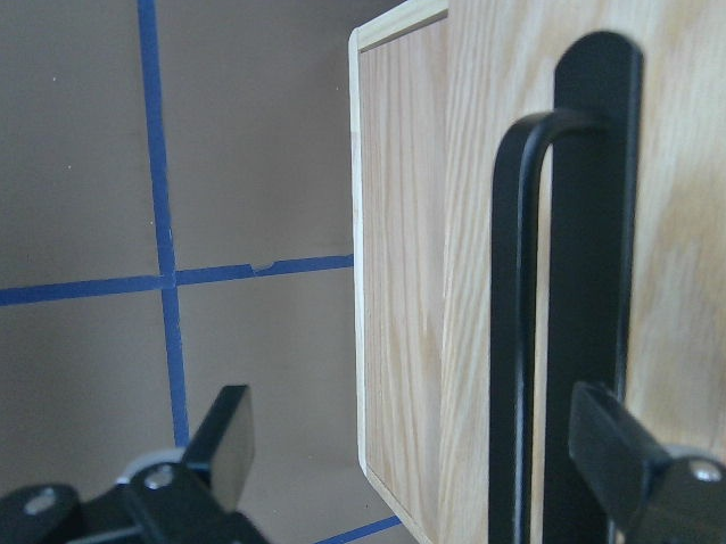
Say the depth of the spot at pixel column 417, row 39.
11.4 in
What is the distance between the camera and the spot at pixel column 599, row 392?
5.3 in
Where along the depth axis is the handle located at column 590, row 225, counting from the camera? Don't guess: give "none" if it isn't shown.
6.6 in
